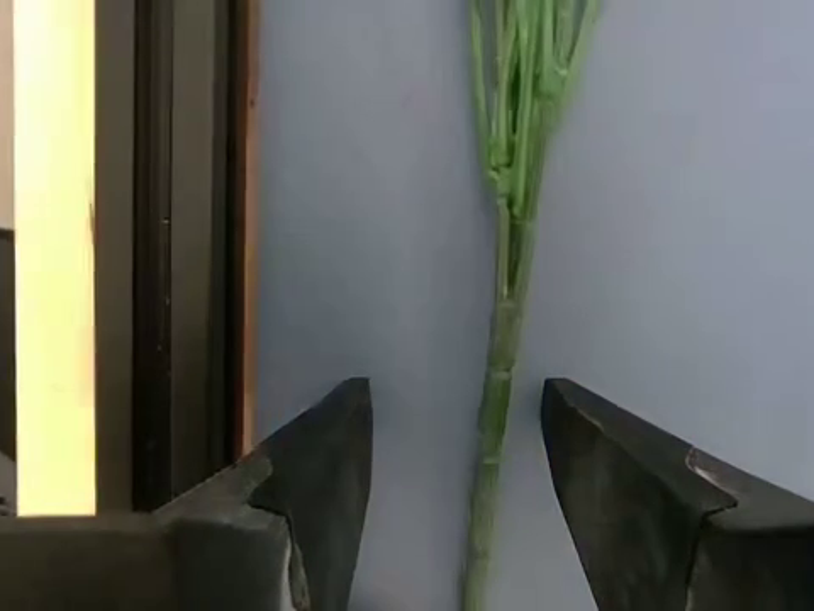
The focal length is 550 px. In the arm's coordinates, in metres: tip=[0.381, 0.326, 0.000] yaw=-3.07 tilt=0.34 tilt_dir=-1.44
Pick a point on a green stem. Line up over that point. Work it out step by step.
Green stem: at (499, 382)
Spot straight below the gripper: (456, 406)
Gap right in the image ≈ 0.007 m
Gap up in the image ≈ 0.005 m
Image right, in the arm's axes = (cos(yaw), sin(yaw)) = (cos(-3.07), sin(-3.07)) = (-0.997, -0.072)
Image up, in the arm's axes = (-sin(yaw), cos(yaw)) = (0.072, -0.997)
Move = gap right × image right + gap up × image up = 0.007 × (-0.997, -0.072) + 0.005 × (0.072, -0.997) = (-0.007, -0.005) m
Target = tip + move = (0.381, 0.326) + (-0.007, -0.005) = (0.374, 0.321) m
Distance to move = √((-0.007)² + (-0.005)²) = 0.009 m
Lined up already (within 0.02 m)? 0.009 < 0.02, so yes
